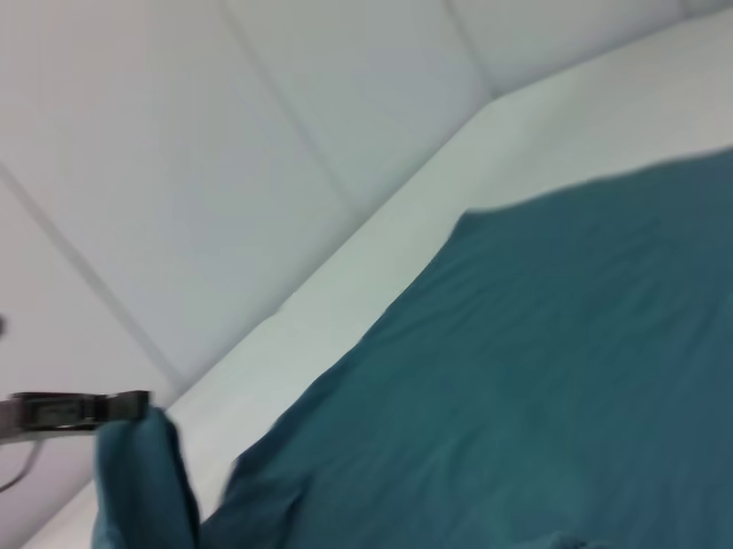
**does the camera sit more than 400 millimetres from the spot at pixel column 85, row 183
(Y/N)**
Y

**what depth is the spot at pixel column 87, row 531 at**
Approximately 748 millimetres

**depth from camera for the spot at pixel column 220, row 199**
Approximately 1011 millimetres

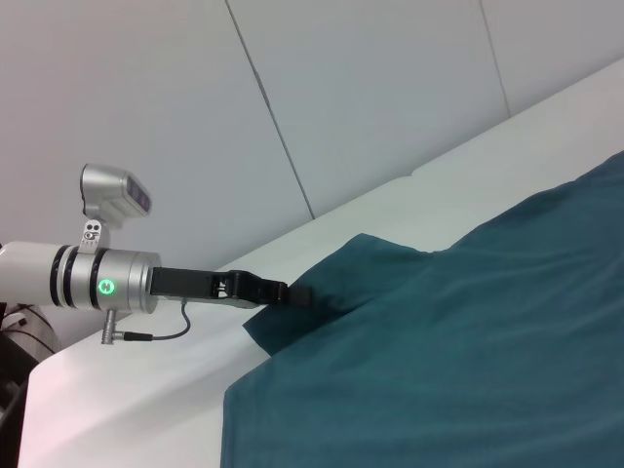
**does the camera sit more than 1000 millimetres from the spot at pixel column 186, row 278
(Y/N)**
N

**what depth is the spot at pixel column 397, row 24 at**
Approximately 908 millimetres

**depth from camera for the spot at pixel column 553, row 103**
Approximately 974 millimetres

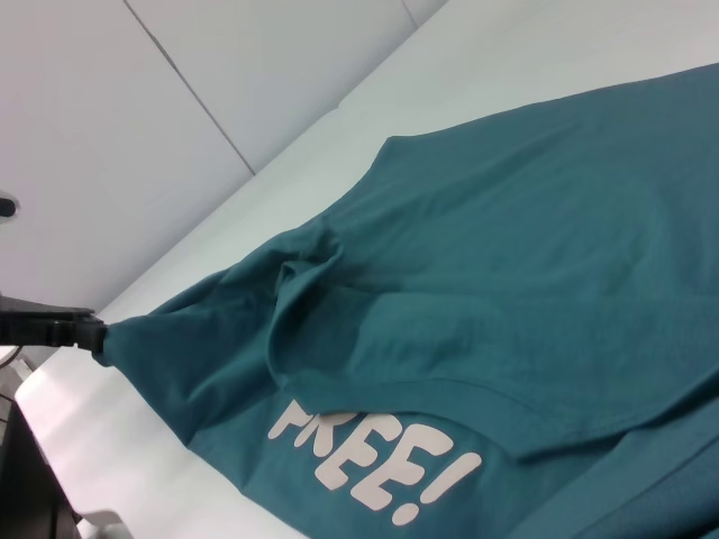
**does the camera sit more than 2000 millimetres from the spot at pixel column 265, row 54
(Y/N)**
N

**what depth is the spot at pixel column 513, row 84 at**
Approximately 704 millimetres

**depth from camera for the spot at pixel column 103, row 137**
Approximately 928 millimetres

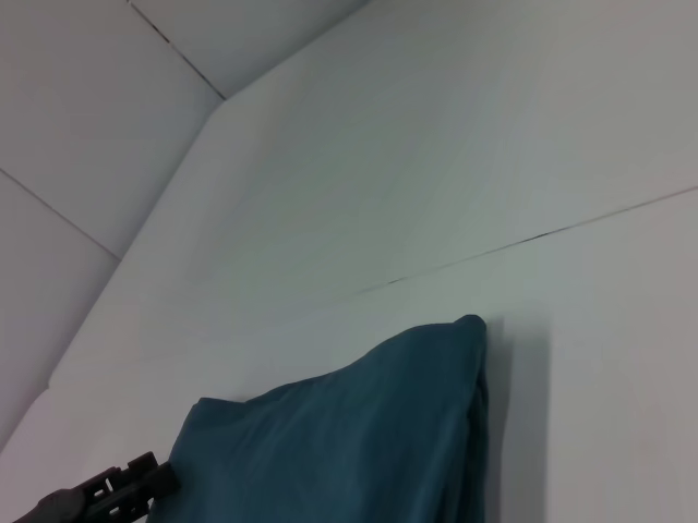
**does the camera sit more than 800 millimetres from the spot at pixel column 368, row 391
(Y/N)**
N

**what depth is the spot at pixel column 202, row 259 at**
Approximately 784 millimetres

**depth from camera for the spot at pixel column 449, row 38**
Approximately 708 millimetres

